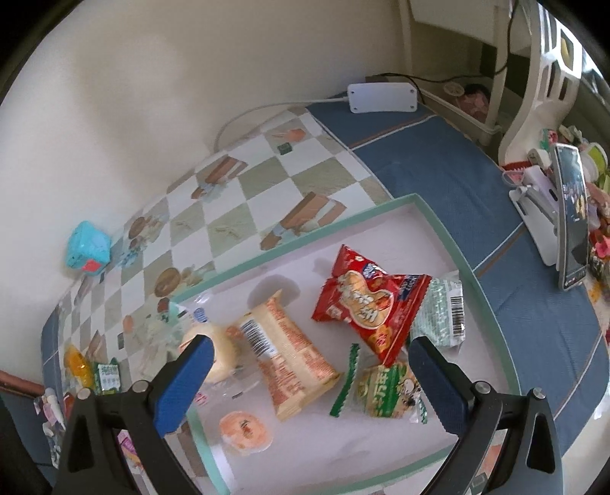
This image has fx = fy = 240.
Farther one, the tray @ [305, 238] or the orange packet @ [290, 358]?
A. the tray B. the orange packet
A. the tray
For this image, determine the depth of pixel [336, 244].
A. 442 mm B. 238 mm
B. 238 mm
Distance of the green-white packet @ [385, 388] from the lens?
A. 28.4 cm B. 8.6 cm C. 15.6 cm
C. 15.6 cm
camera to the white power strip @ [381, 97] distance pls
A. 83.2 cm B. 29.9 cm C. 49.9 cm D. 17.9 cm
B. 29.9 cm
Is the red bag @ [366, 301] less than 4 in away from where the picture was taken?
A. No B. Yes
A. No
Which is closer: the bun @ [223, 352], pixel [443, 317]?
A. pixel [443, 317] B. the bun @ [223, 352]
A. pixel [443, 317]
